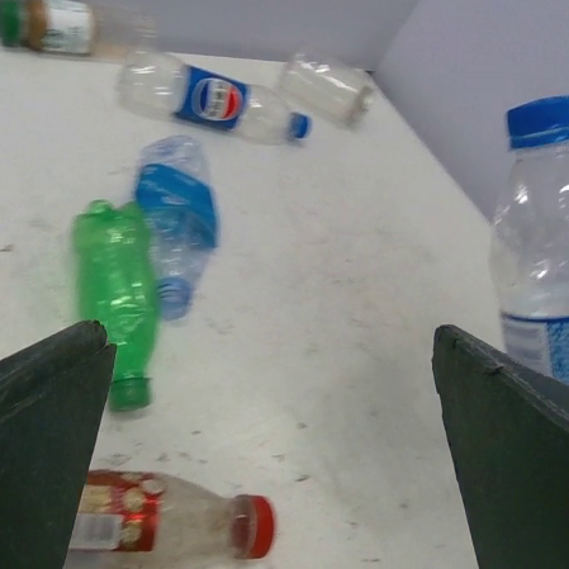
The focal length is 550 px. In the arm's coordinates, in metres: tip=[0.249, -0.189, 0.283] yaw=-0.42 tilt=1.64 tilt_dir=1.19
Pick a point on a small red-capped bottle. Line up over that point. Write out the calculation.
Small red-capped bottle: at (153, 521)
Going straight down, the gripper lands: below the image
Error right in the image ≈ 0.032 m
Error up in the image ≈ 0.021 m
Image right, in the arm's axes = (cos(yaw), sin(yaw)) = (cos(-0.42), sin(-0.42)) = (0.913, -0.408)
Image up, in the arm's axes = (-sin(yaw), cos(yaw)) = (0.408, 0.913)
Move = error right × image right + error up × image up = 0.032 × (0.913, -0.408) + 0.021 × (0.408, 0.913) = (0.038, 0.006) m
New position = tip + move = (0.249, -0.189) + (0.038, 0.006) = (0.287, -0.183) m
Length of the move = √(0.038² + 0.006²) = 0.038 m
Lined up before the move (within 0.02 m)? 0.038 ≥ 0.02, so no
